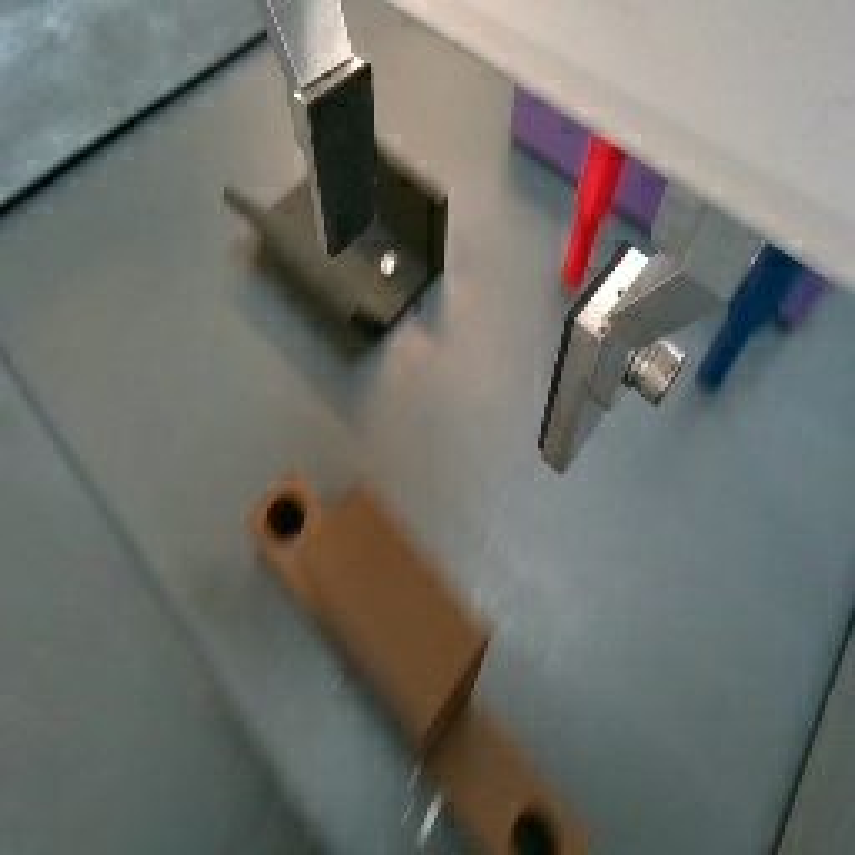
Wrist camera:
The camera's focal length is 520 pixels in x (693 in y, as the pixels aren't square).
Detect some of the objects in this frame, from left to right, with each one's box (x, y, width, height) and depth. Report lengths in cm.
black metal bracket: [224, 150, 224, 187], 34.4 cm
brown block with holes: [250, 474, 334, 381], 16.8 cm
purple block: [511, 90, 154, 140], 39.0 cm
red marker: [561, 134, 64, 153], 28.7 cm
purple block: [778, 267, 50, 60], 32.1 cm

